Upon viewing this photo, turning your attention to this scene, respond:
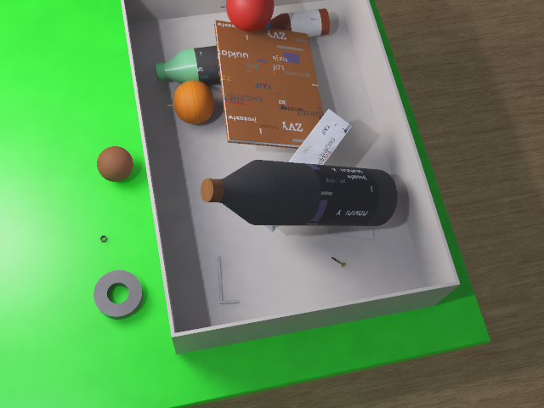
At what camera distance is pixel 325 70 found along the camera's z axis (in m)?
1.205

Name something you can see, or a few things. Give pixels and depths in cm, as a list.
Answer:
- bottle [303, 22]: 118.8 cm
- ball [115, 164]: 104.5 cm
- book [267, 86]: 108.8 cm

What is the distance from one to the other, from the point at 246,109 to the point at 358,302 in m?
0.344

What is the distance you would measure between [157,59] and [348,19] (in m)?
0.351

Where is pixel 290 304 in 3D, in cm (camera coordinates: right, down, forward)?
(2.8, 15.3, 103.3)

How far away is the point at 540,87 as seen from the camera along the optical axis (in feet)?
7.250

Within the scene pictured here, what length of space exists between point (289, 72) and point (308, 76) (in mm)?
34

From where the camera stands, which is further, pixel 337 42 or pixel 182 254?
pixel 337 42

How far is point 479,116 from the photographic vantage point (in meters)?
2.147

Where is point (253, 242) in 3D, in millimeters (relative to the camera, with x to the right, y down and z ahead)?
(-29, 61, 1067)

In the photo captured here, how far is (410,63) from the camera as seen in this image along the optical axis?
7.239 ft

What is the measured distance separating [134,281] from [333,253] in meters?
0.309

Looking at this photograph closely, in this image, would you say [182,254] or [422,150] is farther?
[422,150]

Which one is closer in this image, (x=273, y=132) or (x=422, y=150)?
(x=273, y=132)

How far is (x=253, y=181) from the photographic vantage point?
0.874m

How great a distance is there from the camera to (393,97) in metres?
1.069

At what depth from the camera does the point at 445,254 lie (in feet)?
3.165

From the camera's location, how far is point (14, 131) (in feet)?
3.651
